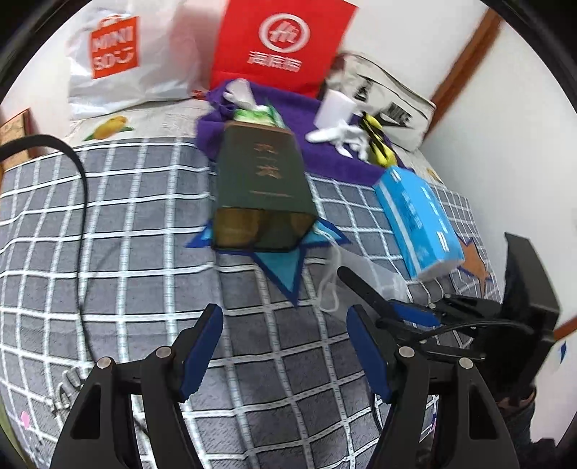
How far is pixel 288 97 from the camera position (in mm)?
355

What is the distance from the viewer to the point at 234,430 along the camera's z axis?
11.9cm

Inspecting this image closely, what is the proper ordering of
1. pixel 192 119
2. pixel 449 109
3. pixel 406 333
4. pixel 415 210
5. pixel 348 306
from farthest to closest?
1. pixel 449 109
2. pixel 192 119
3. pixel 415 210
4. pixel 348 306
5. pixel 406 333

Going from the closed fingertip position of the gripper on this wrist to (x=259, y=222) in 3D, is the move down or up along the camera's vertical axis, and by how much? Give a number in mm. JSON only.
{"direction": "up", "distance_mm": 57}

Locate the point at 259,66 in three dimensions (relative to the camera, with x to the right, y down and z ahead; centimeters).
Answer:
(-4.7, -34.5, 30.5)

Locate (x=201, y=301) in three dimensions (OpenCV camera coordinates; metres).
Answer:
(-0.065, 0.039, 0.161)

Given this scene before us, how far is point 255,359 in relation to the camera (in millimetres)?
153

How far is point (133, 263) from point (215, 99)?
255mm

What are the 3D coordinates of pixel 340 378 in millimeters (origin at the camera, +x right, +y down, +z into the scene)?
(49, 111, 166)

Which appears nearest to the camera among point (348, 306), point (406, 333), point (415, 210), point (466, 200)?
point (406, 333)

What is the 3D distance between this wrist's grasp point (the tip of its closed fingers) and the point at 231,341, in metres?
0.056

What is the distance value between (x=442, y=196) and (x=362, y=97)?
0.288 meters

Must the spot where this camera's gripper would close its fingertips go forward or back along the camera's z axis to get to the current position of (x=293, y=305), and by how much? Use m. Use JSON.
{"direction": "forward", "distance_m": 0.055}

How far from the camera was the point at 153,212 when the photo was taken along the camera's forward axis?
7.23 inches

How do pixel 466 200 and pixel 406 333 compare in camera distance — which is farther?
pixel 466 200

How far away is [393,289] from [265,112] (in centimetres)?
30.3

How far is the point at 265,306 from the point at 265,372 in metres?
0.054

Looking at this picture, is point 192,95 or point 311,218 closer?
point 311,218

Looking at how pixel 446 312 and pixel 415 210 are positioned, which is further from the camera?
pixel 415 210

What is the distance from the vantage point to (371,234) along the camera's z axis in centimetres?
26.5

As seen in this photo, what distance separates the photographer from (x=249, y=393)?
136mm

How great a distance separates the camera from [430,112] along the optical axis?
0.443 meters

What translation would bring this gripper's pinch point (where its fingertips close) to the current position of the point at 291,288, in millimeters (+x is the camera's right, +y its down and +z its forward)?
(6, -2, 63)

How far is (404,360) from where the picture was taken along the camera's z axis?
66 millimetres

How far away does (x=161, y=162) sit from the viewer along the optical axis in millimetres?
205

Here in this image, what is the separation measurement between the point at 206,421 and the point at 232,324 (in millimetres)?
81

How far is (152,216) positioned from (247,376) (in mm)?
163
